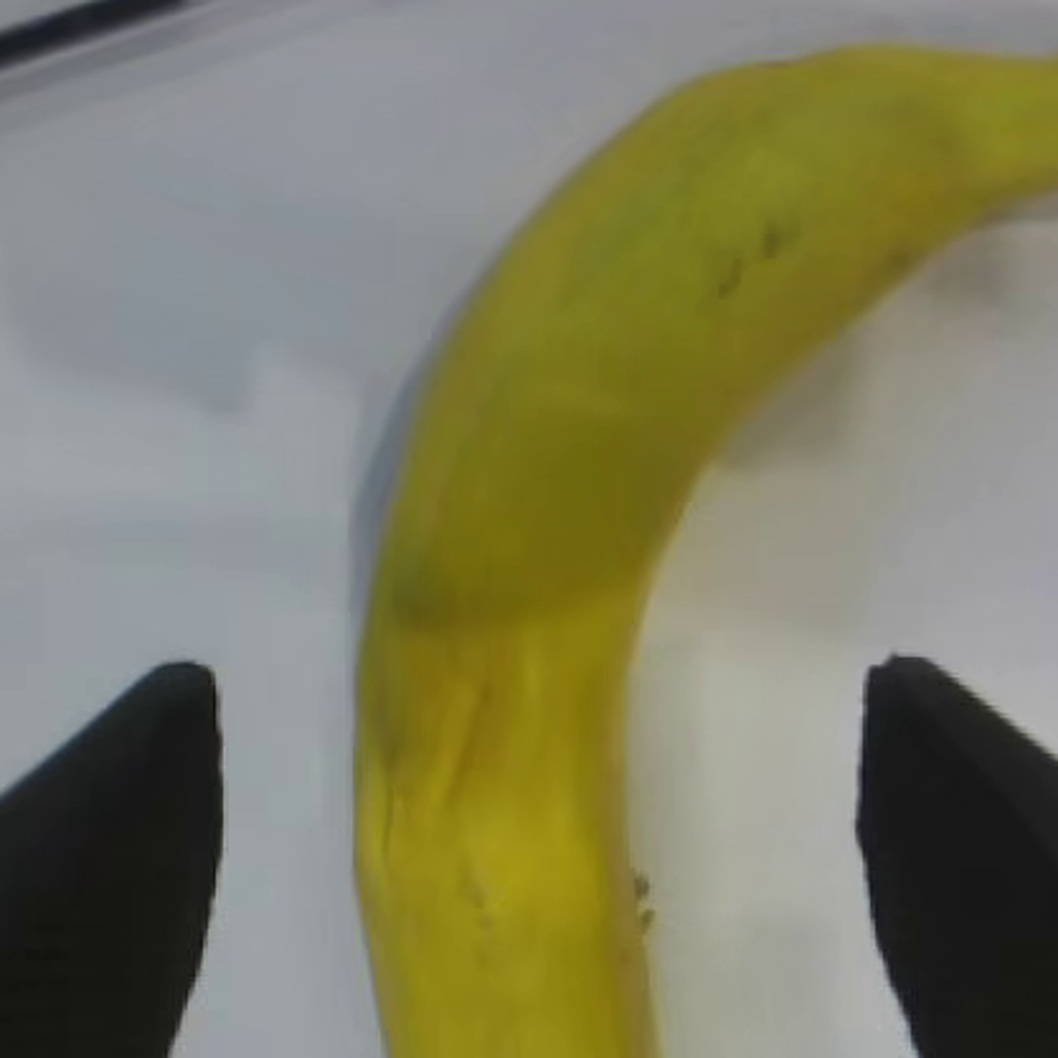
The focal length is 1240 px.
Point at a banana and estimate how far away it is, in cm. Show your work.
Position in the image: (587, 465)
Endpoints: (374, 967), (981, 55)
Size in pixels = √((981 - 374)² + (967 - 55)²) = 1096 px
Actual size ≈ 12.7 cm
Distance = focal length · actual size / size in pixels = 1240 · 12.7 / 1096 = 14.4 cm
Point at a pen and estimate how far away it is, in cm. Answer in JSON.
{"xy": [79, 16], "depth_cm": 17.5}
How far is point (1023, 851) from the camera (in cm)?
8.5
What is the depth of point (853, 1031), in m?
0.178
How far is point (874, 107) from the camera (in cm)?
13.3
